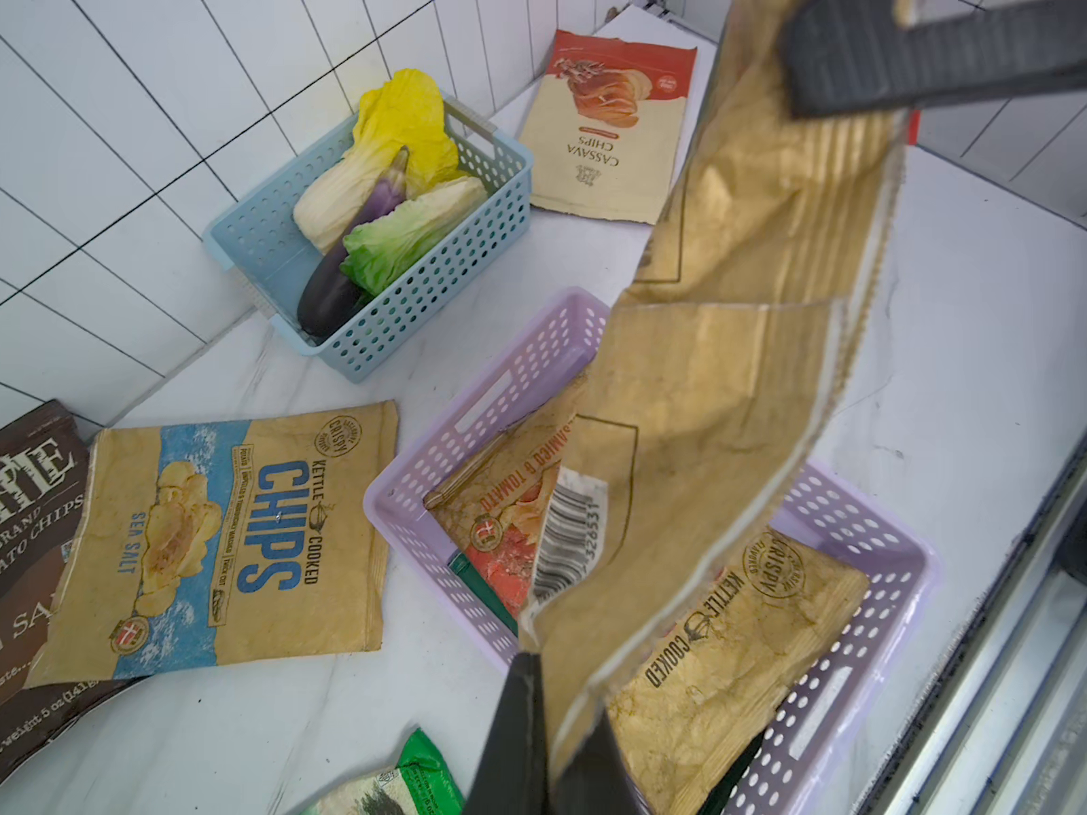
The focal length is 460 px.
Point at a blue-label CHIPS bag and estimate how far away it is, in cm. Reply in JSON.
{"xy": [227, 564], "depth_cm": 39.7}
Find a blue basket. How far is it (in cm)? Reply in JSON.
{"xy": [259, 244], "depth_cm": 50.5}
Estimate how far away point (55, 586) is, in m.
0.397
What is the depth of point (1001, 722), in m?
0.338
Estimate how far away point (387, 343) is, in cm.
46.6
